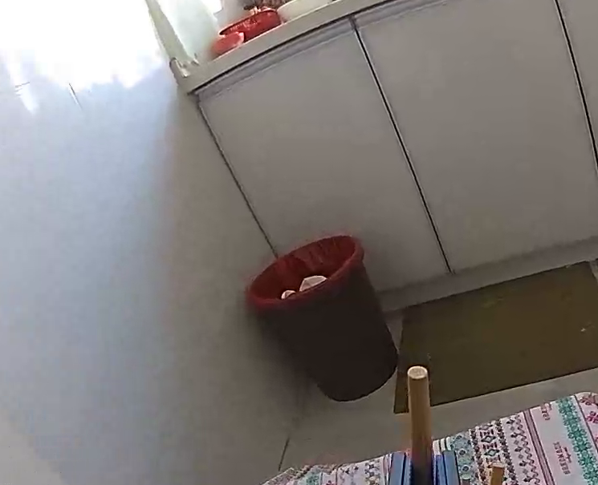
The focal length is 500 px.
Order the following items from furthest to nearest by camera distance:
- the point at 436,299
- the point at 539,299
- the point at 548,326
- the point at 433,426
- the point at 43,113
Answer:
the point at 436,299 > the point at 539,299 > the point at 548,326 > the point at 433,426 > the point at 43,113

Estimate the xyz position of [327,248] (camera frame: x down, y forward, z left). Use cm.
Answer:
(1.5, 113.6, -6.4)

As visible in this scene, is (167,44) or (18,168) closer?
(18,168)

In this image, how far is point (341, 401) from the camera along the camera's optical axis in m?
1.07

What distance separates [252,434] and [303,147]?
625 mm

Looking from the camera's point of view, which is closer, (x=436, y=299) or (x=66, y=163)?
(x=66, y=163)

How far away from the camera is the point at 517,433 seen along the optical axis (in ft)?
1.46

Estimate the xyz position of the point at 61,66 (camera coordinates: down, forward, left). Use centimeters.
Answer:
(-32.1, 75.8, 42.7)

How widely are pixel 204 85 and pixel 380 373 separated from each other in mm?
775

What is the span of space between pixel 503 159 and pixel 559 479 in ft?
2.50

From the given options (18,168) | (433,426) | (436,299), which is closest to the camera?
(18,168)

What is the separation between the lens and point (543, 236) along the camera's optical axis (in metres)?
1.05

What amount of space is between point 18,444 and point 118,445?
25.2 cm

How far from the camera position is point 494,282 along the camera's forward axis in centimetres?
115.7

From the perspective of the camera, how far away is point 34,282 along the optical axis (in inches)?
24.27

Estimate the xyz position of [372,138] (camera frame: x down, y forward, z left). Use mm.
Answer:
(-229, 1058, -151)

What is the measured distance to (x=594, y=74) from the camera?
849mm

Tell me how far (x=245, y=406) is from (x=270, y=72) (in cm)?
70.1

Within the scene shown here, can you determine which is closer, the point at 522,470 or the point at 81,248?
the point at 522,470

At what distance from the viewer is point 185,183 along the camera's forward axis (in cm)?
101.4

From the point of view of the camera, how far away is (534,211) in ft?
3.38

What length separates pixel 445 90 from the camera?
0.96 meters

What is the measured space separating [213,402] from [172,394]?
110 millimetres
